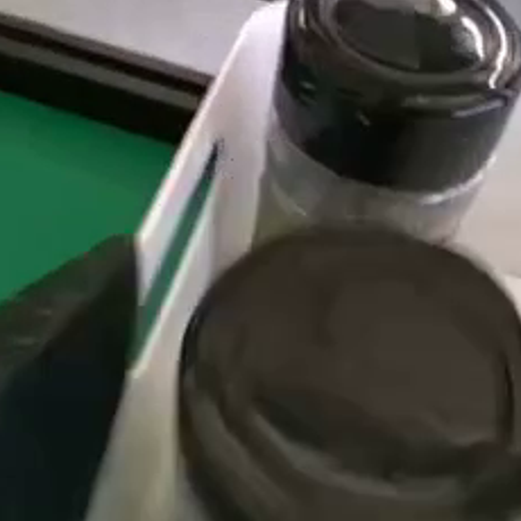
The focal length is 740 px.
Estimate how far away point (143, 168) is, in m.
0.248
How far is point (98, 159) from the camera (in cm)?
24.9
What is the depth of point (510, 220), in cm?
20.9
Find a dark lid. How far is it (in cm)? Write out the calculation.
Position in the image: (402, 57)
Edge pixels: (281, 56), (518, 94)
Apparent size = √((518 - 281)² + (94 - 56)²) = 240 px
True size ≈ 4.5 cm
Depth = focal length × true size / apparent size = 740 × 4.5 / 240 = 13.9 cm
